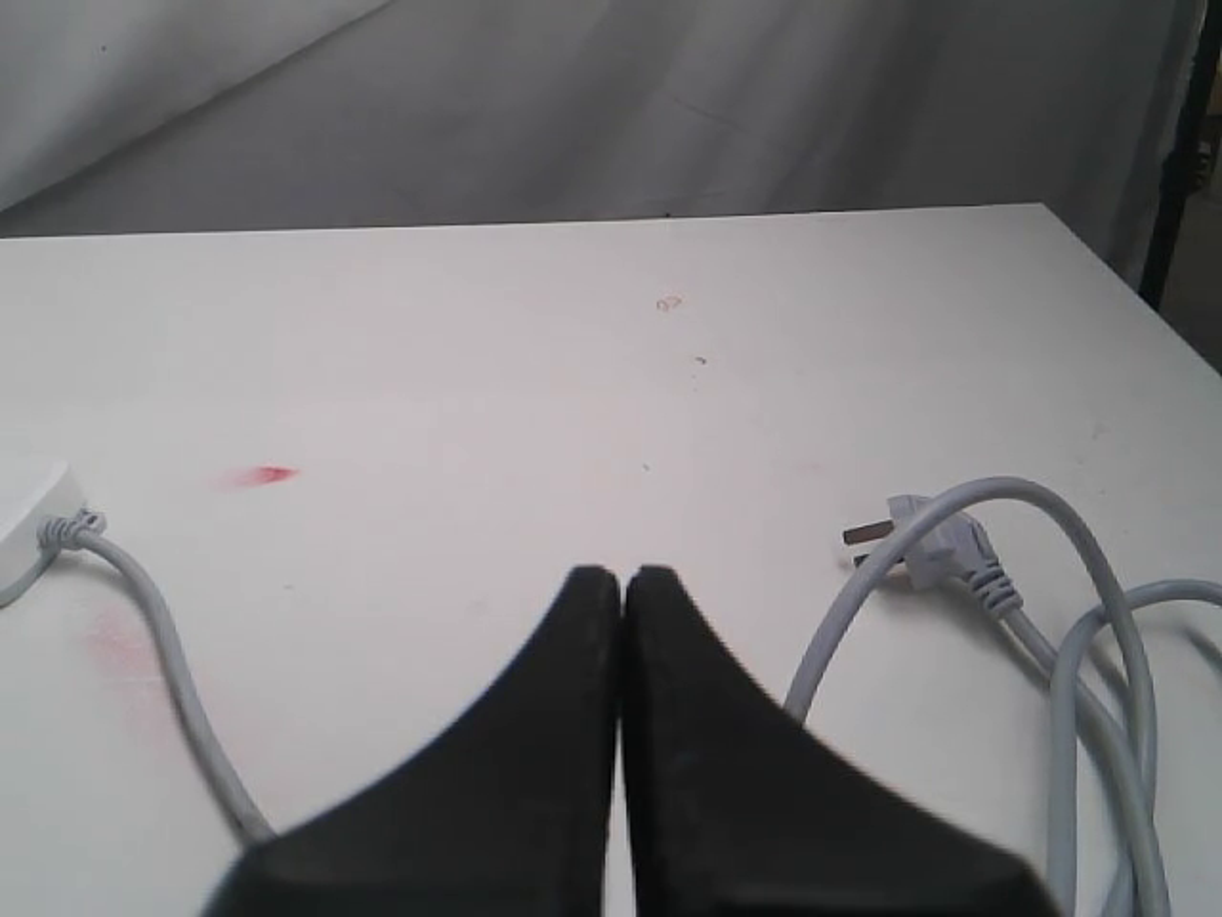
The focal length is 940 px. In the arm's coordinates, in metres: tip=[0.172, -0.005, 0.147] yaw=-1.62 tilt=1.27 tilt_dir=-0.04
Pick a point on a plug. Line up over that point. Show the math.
Plug: pixel (927, 545)
Going straight down, the gripper lands: below the image
Offset right in the image ≈ 0.110 m
Offset up in the image ≈ 0.167 m
Image right, in the arm's axes = (cos(yaw), sin(yaw)) = (cos(-1.62), sin(-1.62)) = (-0.049, -0.999)
Image up, in the arm's axes = (-sin(yaw), cos(yaw)) = (0.999, -0.049)
Move = offset right · image right + offset up · image up = 0.110 · (-0.049, -0.999) + 0.167 · (0.999, -0.049) = (0.161, -0.118) m
Goal = tip + move = (0.172, -0.005) + (0.161, -0.118) = (0.333, -0.123) m
Distance to move = √(0.161² + (-0.118)²) = 0.200 m
Already lined up (within 0.02 m)? 0.200 ≥ 0.02, so no
